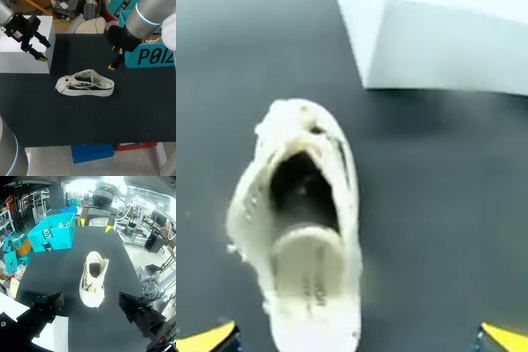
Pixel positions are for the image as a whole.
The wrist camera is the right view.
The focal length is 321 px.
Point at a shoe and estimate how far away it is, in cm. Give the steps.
Pixel: (301, 240)
Opposite edges: (231, 241), (359, 235)
Apparent size = sqrt((359 - 231)^2 + (241 - 235)^2) = 128 px
Actual size ≈ 8.9 cm
Depth = focal length * actual size / apparent size = 321 * 8.9 / 128 = 22.3 cm
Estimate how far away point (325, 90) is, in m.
0.38
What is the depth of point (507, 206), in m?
0.36
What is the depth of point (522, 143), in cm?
40.3
